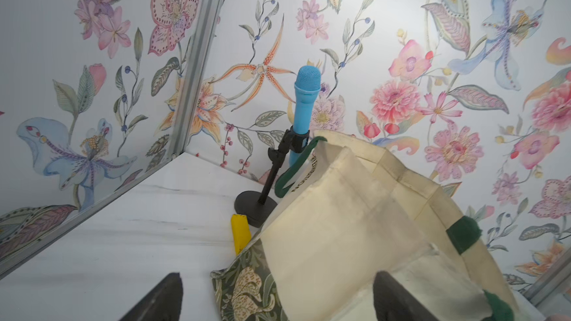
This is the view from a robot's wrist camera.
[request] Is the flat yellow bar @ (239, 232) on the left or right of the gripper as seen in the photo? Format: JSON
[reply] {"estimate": "left"}
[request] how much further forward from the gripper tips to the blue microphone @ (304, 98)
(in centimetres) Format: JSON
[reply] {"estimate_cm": 34.3}
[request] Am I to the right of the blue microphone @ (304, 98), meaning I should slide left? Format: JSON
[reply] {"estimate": false}
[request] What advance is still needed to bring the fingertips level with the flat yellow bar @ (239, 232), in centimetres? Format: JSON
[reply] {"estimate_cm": 24.3}
